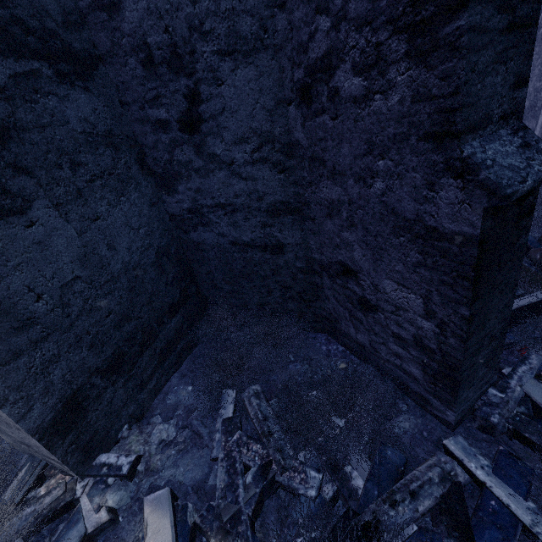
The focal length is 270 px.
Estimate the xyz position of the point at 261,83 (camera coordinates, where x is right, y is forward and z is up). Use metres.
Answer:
(-0.09, 2.45, 1.69)

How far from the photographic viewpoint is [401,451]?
2248mm

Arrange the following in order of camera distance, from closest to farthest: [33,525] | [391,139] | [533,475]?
[391,139], [533,475], [33,525]

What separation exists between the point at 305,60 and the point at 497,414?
3.28 m

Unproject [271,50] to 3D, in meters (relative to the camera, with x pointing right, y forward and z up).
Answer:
(0.00, 2.29, 1.86)

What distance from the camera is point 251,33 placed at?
2.28 meters

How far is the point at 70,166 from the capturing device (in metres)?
2.55

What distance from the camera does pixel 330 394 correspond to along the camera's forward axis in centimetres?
265

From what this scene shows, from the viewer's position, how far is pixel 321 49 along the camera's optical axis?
6.33ft

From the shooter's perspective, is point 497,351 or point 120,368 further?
point 120,368

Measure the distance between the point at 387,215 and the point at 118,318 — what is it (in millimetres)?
2864

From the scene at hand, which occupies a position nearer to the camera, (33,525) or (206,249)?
(33,525)

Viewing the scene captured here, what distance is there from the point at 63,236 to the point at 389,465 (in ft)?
11.1

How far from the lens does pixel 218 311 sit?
4.32 metres

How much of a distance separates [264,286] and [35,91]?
2.96 m

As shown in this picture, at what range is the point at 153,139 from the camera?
3141 mm

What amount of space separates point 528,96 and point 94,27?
10045 mm

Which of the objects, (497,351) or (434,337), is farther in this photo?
(497,351)

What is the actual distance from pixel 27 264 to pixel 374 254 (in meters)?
2.89

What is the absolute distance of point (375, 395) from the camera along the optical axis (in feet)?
8.41

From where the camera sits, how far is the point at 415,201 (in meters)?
1.79

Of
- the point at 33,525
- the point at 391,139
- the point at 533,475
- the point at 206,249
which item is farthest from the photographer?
the point at 206,249

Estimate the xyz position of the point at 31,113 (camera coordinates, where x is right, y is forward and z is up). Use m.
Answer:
(-2.01, 2.28, 1.32)
